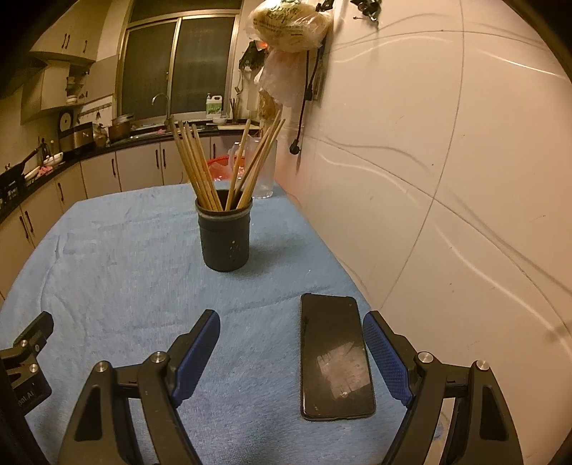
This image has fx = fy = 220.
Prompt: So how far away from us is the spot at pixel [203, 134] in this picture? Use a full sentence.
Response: The camera depth at the spot at pixel [203, 134] is 124.3 cm.

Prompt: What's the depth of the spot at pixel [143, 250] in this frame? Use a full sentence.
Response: The spot at pixel [143, 250] appears at a camera distance of 32.4 cm.

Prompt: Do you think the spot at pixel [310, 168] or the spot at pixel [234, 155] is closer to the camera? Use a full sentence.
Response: The spot at pixel [310, 168] and the spot at pixel [234, 155] differ in depth, and the closer of them is the spot at pixel [234, 155].

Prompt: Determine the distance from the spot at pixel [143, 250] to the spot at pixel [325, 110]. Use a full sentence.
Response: Taking depth into account, the spot at pixel [143, 250] and the spot at pixel [325, 110] are 57.1 cm apart.

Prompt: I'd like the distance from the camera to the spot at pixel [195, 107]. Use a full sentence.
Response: The spot at pixel [195, 107] lies at roughly 156.0 cm from the camera.

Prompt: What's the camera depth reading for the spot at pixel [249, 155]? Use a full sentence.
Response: Looking through the camera, the spot at pixel [249, 155] is about 48.6 cm away.

